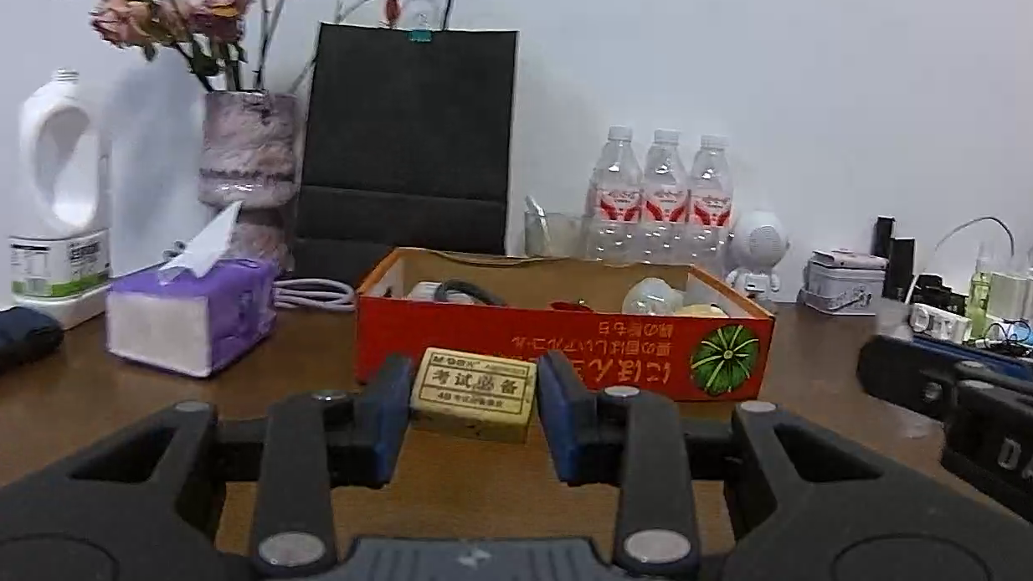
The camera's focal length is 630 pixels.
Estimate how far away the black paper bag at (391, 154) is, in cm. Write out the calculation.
Physical size ≈ 24.3 cm
Opposite edges: (304, 151), (509, 160)
Apparent size = √((509 − 304)² + (160 − 151)²) = 205 px
Depth = focal length × physical size / apparent size = 630 × 24.3 / 205 = 74.7 cm
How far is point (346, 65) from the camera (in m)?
0.719
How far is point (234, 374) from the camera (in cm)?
44.6
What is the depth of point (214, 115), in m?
0.724
